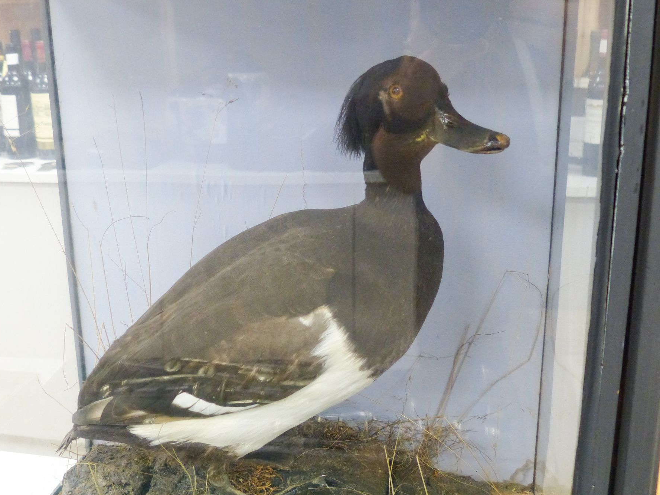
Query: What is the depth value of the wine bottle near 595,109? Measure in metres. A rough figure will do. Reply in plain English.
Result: In this image, the depth of the wine bottle near 595,109 is roughly 1.8 m.
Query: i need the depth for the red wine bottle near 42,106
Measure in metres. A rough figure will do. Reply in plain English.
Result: The z-distance from the camera to the red wine bottle near 42,106 is 2.2 m.
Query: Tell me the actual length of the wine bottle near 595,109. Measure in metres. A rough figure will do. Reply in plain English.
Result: The span of the wine bottle near 595,109 along its longest direction is 0.3 m.
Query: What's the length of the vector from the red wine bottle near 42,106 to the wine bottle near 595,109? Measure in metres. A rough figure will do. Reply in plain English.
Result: From the red wine bottle near 42,106 to the wine bottle near 595,109 it is 1.3 m.
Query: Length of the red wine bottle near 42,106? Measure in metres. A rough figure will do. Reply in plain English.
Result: The actual length of the red wine bottle near 42,106 is close to 0.3 m.
